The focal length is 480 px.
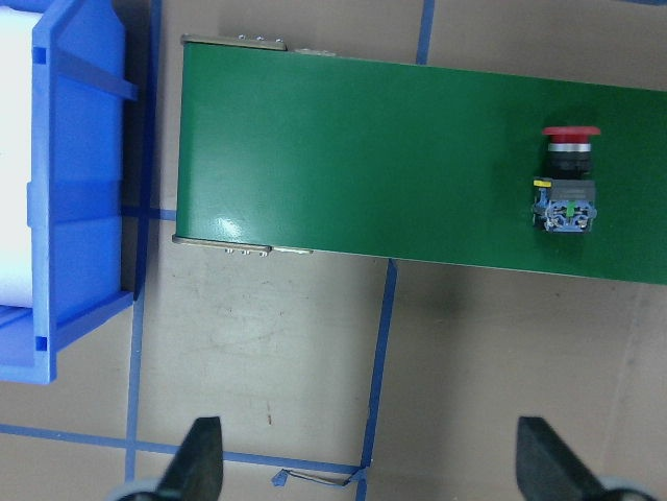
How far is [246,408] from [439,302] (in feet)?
0.72

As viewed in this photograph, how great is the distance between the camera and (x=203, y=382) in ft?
1.58

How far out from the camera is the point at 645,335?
1.541ft

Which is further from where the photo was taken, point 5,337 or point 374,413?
point 374,413

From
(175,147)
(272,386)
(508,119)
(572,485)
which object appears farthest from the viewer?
(272,386)

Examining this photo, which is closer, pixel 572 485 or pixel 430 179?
pixel 572 485

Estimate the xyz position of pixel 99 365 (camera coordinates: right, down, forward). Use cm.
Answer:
(-23.5, 11.2, 48.0)

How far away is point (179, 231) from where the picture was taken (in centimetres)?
39.1

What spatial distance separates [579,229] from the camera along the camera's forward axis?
1.219 feet

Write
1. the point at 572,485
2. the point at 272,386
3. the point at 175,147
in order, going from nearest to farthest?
the point at 572,485 → the point at 175,147 → the point at 272,386

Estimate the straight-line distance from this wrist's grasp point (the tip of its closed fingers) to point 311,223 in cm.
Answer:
24.3

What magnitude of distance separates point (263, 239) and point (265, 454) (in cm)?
23.9

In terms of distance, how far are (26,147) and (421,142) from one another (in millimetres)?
332

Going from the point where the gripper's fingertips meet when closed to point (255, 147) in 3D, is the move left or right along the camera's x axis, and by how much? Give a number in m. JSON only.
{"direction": "left", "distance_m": 0.076}

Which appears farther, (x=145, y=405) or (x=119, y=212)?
(x=145, y=405)

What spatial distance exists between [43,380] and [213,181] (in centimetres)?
18.6

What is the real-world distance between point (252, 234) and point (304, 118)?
3.94 inches

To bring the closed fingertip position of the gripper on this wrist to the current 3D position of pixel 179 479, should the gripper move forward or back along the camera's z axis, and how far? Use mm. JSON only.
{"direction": "back", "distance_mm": 49}

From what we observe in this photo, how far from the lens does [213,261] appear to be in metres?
0.46

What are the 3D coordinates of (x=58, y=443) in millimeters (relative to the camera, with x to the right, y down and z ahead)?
(-284, 195, 493)

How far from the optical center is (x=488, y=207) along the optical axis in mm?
385

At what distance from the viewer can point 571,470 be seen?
0.11 m

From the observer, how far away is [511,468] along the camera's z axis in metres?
0.49

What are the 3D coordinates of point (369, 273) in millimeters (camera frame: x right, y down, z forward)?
(32, 21, 463)

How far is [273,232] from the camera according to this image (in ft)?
1.27

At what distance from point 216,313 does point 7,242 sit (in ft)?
0.62

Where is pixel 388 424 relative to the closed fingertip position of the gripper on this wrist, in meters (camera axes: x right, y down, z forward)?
(0.040, 0.115, 0.325)
